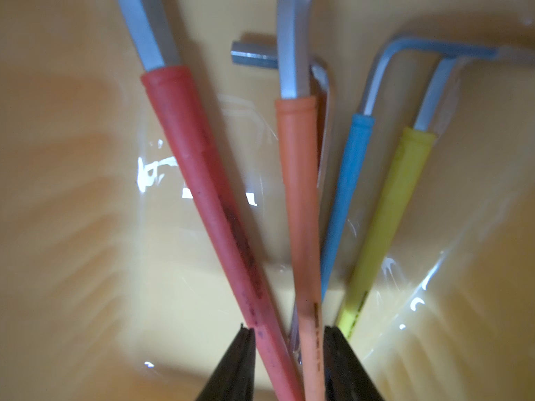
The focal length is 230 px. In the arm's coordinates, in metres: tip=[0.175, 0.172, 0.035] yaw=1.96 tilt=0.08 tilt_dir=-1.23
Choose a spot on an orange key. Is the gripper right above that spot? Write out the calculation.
Orange key: pixel (301, 216)
Spot straight below the gripper: (293, 329)
Offset right in the picture ≈ 0.002 m
Offset up in the picture ≈ 0.053 m
Picture right, in the arm's axes = (cos(yaw), sin(yaw)) = (cos(1.96), sin(1.96)) = (-0.379, 0.925)
Picture up, in the arm's axes = (-sin(yaw), cos(yaw)) = (-0.925, -0.379)
Move = offset right × picture right + offset up × picture up = 0.002 × (-0.379, 0.925) + 0.053 × (-0.925, -0.379) = (-0.050, -0.018) m
New position = tip + move = (0.175, 0.172) + (-0.050, -0.018) = (0.125, 0.154) m
Distance to move = √((-0.050)² + (-0.018)²) = 0.053 m
Lined up (within 0.02 m)? 0.053 ≥ 0.02, so no
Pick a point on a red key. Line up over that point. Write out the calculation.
Red key: pixel (215, 216)
Spot straight below the gripper: (293, 329)
Offset right in the picture ≈ -0.028 m
Offset up in the picture ≈ 0.048 m
Picture right, in the arm's axes = (cos(yaw), sin(yaw)) = (cos(1.96), sin(1.96)) = (-0.379, 0.925)
Picture up, in the arm's axes = (-sin(yaw), cos(yaw)) = (-0.925, -0.379)
Move = offset right × picture right + offset up × picture up = -0.028 × (-0.379, 0.925) + 0.048 × (-0.925, -0.379) = (-0.034, -0.044) m
New position = tip + move = (0.175, 0.172) + (-0.034, -0.044) = (0.141, 0.128) m
Distance to move = √((-0.034)² + (-0.044)²) = 0.056 m
Already lined up (within 0.02 m)? 0.056 ≥ 0.02, so no
